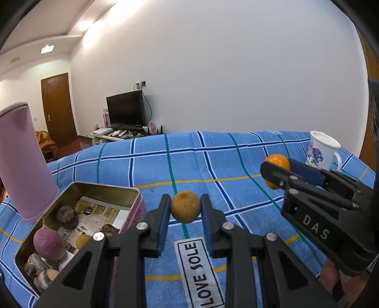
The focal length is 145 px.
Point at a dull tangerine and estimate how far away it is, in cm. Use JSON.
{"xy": [185, 206], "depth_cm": 10.4}
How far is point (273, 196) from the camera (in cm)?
21.9
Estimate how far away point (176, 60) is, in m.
1.22
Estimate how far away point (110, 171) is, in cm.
26.3
